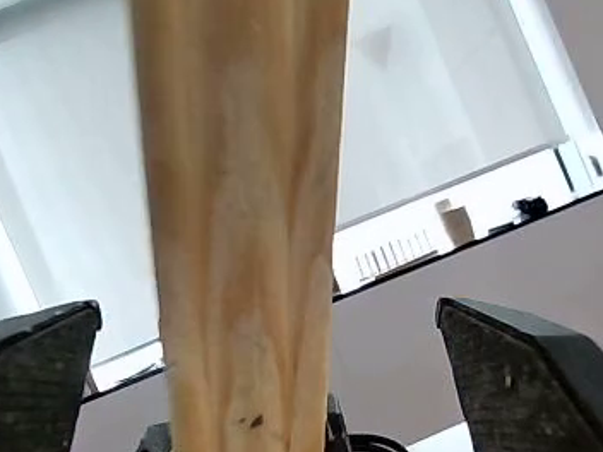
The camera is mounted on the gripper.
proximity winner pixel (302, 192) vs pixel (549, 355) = pixel (549, 355)
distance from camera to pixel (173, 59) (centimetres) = 8.8
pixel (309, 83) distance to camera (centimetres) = 9.0
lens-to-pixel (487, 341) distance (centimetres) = 8.3
